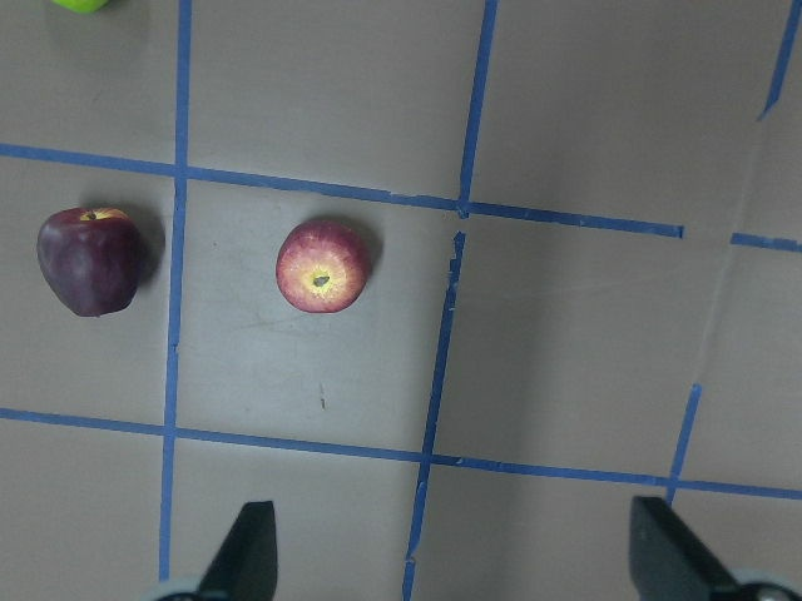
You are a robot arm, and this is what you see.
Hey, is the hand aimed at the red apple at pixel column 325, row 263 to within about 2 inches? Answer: No.
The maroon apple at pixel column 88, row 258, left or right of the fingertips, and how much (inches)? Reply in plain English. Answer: About 10.0 inches left.
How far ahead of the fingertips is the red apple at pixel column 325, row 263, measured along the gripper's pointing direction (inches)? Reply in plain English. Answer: 11.4 inches forward.
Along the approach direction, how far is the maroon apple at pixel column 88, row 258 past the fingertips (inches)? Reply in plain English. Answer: 11.2 inches more.
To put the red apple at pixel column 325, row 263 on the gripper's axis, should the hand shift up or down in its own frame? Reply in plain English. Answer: You'd move up.
